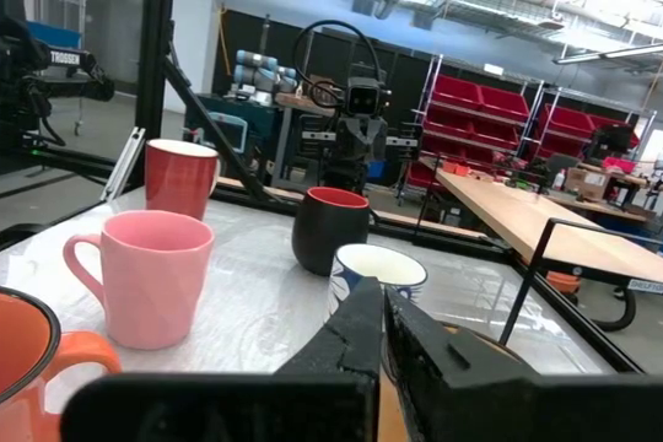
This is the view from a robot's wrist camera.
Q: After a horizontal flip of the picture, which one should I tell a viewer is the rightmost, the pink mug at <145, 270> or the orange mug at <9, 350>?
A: the orange mug
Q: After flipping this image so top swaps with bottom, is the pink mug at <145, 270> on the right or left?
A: left
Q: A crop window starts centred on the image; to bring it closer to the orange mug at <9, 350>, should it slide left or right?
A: left
